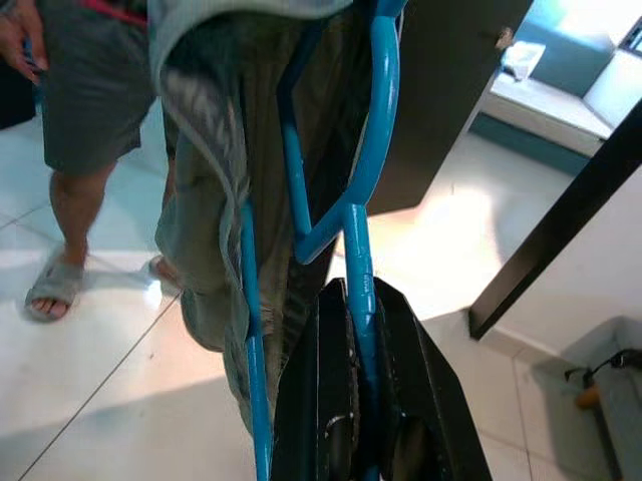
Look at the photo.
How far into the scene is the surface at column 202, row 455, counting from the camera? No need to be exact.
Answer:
33 in.
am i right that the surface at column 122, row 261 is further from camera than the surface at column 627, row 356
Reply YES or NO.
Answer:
YES.
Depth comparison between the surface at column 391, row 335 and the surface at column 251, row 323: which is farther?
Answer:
The surface at column 251, row 323.
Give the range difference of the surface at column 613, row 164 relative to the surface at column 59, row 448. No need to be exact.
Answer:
7 in.
